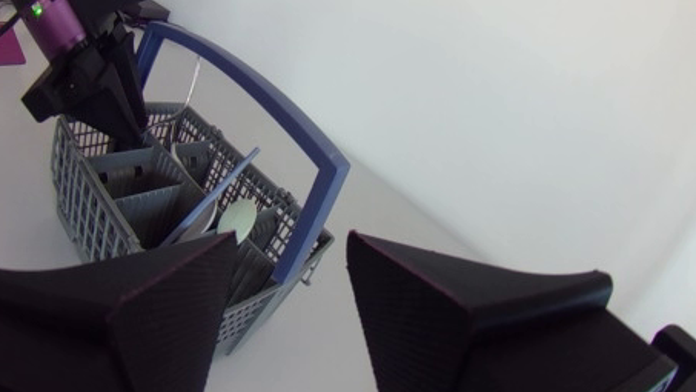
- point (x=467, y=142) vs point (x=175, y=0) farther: point (x=175, y=0)
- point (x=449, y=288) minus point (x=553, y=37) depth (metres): -0.494
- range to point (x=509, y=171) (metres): 0.671
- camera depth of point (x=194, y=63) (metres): 0.766
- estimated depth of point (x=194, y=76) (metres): 0.687
